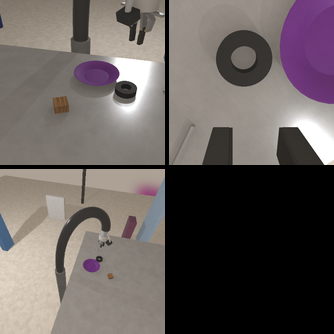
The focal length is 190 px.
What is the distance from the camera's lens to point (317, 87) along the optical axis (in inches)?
9.67

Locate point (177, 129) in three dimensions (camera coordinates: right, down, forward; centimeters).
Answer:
(-10.6, 6.7, 26.2)

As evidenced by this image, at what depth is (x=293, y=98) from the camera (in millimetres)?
263

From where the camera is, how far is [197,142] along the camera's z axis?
27.2cm

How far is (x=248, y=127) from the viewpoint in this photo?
27.1cm

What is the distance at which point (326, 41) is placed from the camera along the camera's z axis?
0.780 feet

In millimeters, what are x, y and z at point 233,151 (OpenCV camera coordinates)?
(-28, 104, 282)

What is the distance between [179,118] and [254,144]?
0.115m

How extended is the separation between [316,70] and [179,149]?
8.72 inches

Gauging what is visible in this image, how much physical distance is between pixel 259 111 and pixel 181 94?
110mm

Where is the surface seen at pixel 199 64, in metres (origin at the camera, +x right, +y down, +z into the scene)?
(-0.066, -0.023, 0.236)

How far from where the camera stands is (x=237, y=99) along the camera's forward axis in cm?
25.6

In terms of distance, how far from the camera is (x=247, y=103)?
10.19 inches

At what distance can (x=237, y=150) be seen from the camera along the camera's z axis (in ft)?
0.924

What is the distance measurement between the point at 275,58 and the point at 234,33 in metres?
0.064

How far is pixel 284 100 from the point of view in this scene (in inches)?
10.33
